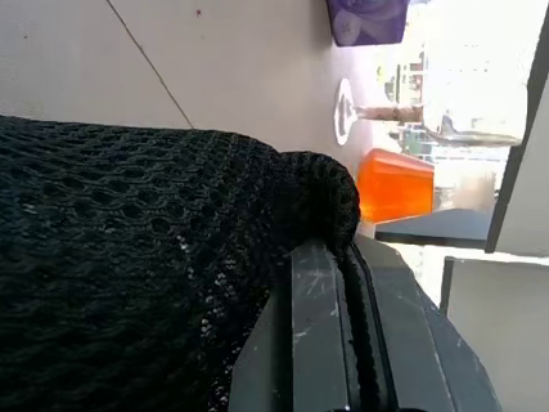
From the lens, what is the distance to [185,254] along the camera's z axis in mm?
80

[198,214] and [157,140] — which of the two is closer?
[198,214]

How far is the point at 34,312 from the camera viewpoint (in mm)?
65

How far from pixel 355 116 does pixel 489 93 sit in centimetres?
12.9

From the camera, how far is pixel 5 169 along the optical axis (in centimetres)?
7.7

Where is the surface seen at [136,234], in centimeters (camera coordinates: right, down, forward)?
(-2.1, 0.4, 7.7)

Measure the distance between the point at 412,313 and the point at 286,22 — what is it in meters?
0.292

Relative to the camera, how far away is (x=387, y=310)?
0.230 feet

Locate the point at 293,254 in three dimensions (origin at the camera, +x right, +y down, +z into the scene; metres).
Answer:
(0.004, 0.008, 0.089)

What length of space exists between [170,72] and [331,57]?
279 mm

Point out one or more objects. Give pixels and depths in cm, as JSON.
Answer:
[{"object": "black drawstring pouch", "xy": [73, 300], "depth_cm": 6.7}]

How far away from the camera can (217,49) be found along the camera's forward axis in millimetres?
237

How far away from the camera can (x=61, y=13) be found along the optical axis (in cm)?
14.4

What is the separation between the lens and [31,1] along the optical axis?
0.134 meters

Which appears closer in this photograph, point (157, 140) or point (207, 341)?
point (207, 341)

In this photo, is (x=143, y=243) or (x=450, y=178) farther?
(x=450, y=178)

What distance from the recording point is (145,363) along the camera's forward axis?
0.226 ft
